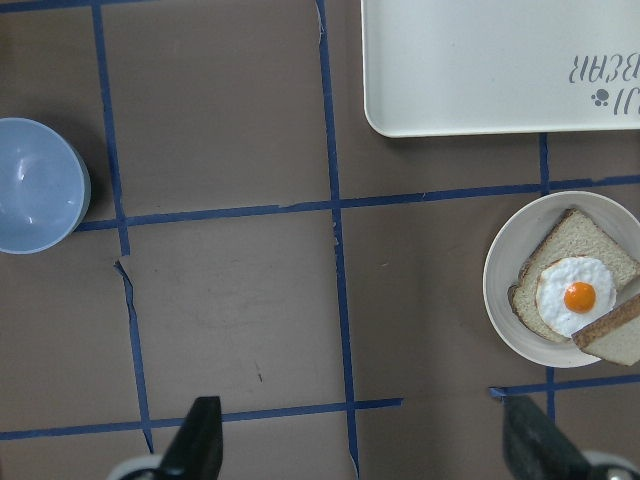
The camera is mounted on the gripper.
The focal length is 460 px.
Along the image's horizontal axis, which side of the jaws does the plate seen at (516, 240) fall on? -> right
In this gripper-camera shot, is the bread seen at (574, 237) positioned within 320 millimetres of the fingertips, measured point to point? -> No
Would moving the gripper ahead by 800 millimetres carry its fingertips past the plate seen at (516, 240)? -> Yes
